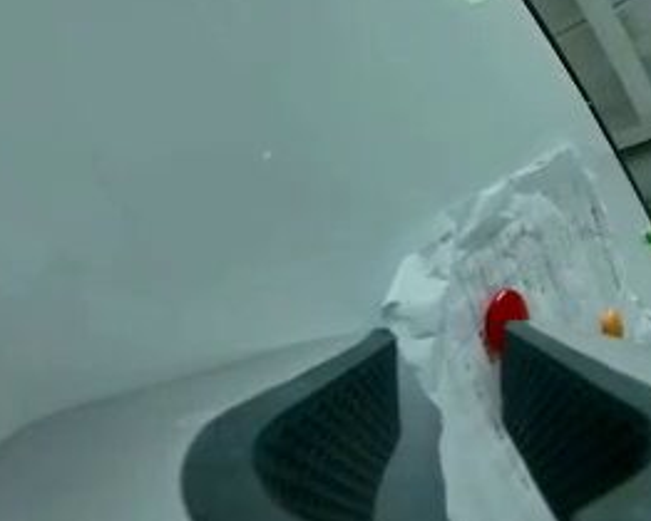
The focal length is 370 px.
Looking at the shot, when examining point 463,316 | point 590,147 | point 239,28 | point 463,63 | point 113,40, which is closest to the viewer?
point 113,40

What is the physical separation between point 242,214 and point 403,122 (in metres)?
0.080

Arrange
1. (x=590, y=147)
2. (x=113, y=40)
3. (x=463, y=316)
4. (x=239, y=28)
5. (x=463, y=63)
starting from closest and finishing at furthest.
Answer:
(x=113, y=40) → (x=239, y=28) → (x=463, y=316) → (x=463, y=63) → (x=590, y=147)

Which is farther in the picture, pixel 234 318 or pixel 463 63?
pixel 463 63

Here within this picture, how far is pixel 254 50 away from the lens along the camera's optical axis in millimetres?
111

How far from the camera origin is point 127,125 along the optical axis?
0.090 metres

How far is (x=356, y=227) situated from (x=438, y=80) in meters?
0.097

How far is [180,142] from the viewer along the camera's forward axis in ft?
0.317

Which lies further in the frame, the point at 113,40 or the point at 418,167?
the point at 418,167

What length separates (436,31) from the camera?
0.561 ft

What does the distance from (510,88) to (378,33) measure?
126 mm

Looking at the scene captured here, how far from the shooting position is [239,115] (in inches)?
4.20

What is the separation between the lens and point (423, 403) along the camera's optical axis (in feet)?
0.419

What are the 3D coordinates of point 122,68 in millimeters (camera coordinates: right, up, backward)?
(-55, 45, -89)

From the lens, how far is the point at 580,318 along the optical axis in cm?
20.3

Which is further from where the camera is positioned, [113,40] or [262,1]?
[262,1]

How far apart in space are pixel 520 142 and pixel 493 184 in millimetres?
59

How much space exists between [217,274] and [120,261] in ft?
0.075

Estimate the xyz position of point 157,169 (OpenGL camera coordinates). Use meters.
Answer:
(-0.042, 0.020, -0.093)

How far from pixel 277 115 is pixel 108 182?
0.052 m

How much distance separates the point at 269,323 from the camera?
10.5cm

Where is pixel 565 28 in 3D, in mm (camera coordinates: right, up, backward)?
(966, 938, -1121)

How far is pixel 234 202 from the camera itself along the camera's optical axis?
104 mm
